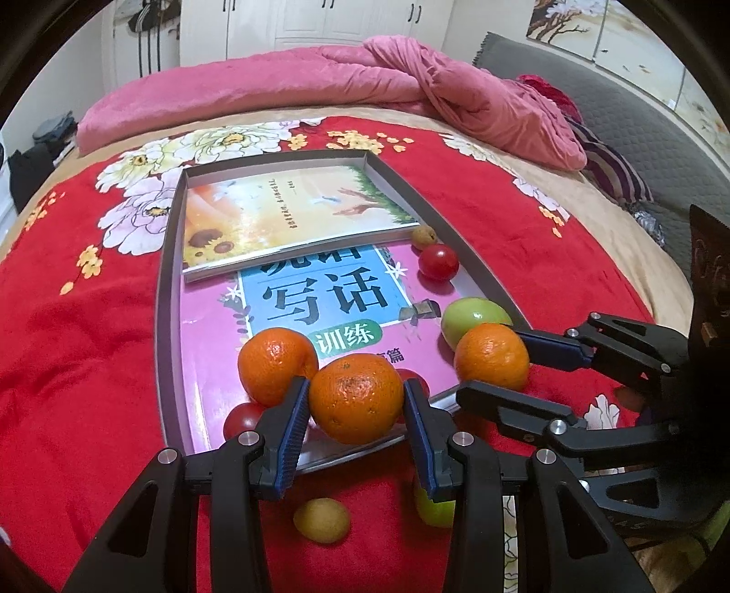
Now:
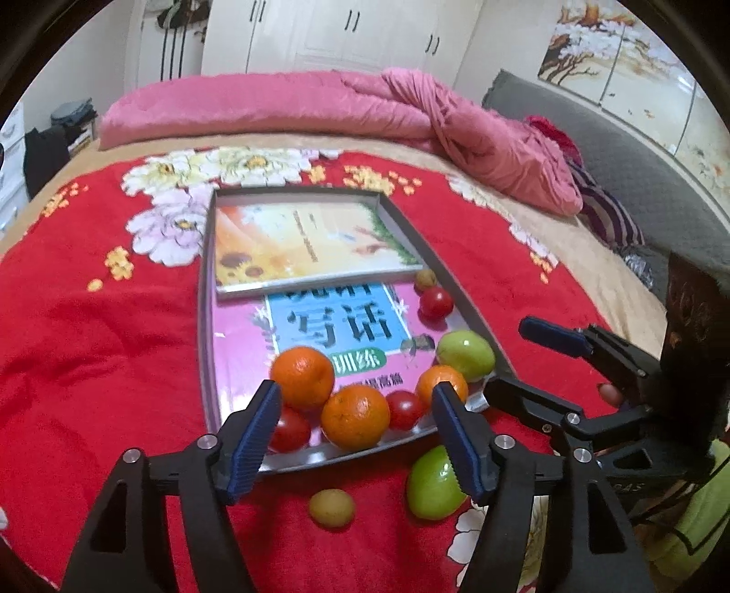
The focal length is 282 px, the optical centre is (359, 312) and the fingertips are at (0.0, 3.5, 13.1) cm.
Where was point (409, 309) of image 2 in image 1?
[407, 272]
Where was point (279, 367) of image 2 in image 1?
[250, 353]
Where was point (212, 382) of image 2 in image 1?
[177, 377]
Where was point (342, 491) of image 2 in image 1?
[333, 501]
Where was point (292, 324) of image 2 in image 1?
[268, 301]
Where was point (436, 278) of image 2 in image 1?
[436, 235]
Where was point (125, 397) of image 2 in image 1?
[100, 403]
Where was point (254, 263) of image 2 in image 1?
[224, 238]
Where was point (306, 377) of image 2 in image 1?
[281, 363]
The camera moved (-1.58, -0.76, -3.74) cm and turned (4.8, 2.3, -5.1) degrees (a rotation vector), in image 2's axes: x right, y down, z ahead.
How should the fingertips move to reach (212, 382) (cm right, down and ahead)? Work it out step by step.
In image 1: (177, 377)
Lens distortion: too large to triangulate
Estimated depth: about 16.3 cm
Right of the camera: about -9.7 cm
Down from the camera: about 4.6 cm
From the fingertips = (right, down, depth) - fingertips = (-9.7, 4.6, 16.3) - (0.0, 3.5, 13.1) = (-9.7, 1.1, 3.2) cm
Between the fingers? no
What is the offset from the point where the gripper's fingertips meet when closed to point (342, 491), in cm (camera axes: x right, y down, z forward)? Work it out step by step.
In image 1: (333, 501)
Lens distortion: noticeable, but triangulation still works here
Corrected for the turn = (333, 501) rotated by (-4.8, -2.3, 5.1) degrees = (301, 535)
Parallax in y = 535 - 491 = 44 px
Pixels from centre = 535 - 312 = 223 px
Depth = (focal length * move down - pixels from centre * move ahead) / parallax = (282 * (-0.76) - 223 * (-3.74)) / 44 = (-214.32 - (-834.02)) / 44 = 619.7 / 44 = 14.1 cm
Right of the camera: about -1.0 cm
Down from the camera: about 10.5 cm
From the fingertips = (right, down, depth) - fingertips = (-1.0, 10.5, 14.1) - (0.0, 3.5, 13.1) = (-1.0, 7.0, 1.0) cm
Between the fingers? no
